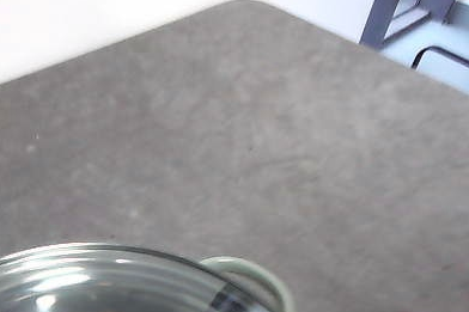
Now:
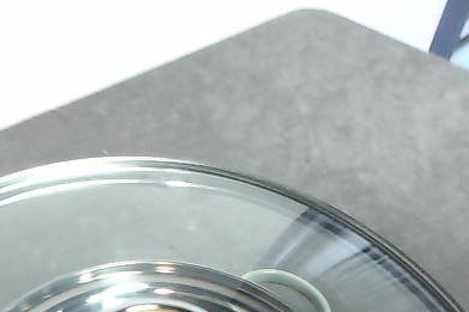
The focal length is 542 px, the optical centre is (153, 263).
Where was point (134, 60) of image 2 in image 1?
[67, 42]
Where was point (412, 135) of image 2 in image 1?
[351, 124]
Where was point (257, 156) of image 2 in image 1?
[199, 143]
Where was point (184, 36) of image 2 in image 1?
[120, 20]
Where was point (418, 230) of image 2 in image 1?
[361, 217]
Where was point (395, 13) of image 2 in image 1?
[326, 9]
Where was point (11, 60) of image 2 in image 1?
out of view
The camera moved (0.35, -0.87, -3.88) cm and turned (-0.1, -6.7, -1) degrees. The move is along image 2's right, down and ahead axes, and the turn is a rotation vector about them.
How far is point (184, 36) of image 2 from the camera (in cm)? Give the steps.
In image 1: (120, 20)
Lens distortion: small
Corrected for the turn = (120, 20) rotated by (0.1, 6.7, 1) degrees = (188, 19)
Disparity in y = 19 − 36 = -17 px
Pixels from centre = 19 − 263 = -244 px
Depth = (focal length × move down − pixels from centre × move ahead) ÷ disparity = (542 × (-0.87) − (-244) × (-3.88)) ÷ (-17) = (-471.54 − 946.72) ÷ (-17) = -1418.26 ÷ (-17) = 83.4 cm
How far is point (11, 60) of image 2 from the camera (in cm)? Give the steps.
In image 1: out of view, so can't triangulate
Estimated depth ≈ 67.8 cm
